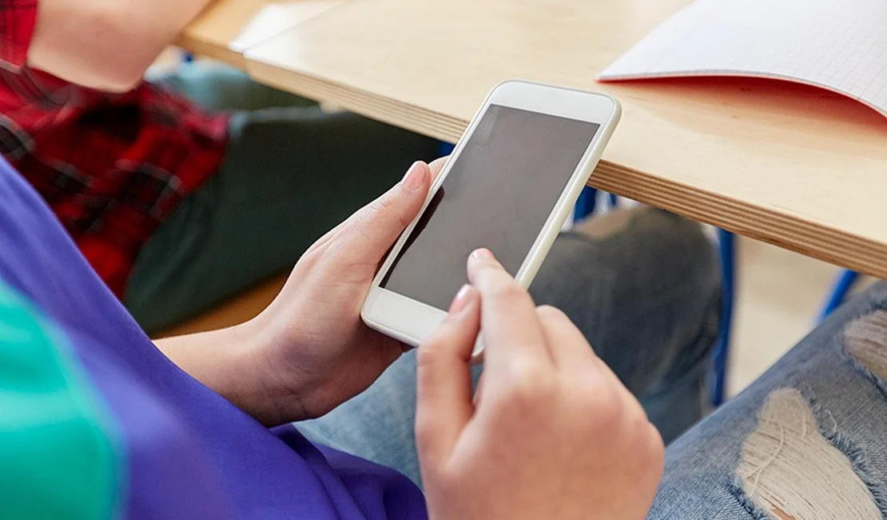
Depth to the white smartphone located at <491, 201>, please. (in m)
The distance from the camera to the white smartphone located at <491, 201> is 0.532 meters.
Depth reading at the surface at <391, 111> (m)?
The distance between the camera and the surface at <391, 111> comes out to 0.586 meters.
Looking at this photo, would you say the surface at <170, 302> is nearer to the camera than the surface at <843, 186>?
no
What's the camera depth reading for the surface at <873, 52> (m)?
The camera depth at the surface at <873, 52> is 0.524 meters.
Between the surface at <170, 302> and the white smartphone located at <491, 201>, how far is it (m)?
The white smartphone located at <491, 201> and the surface at <170, 302> sit about 0.265 meters from each other.
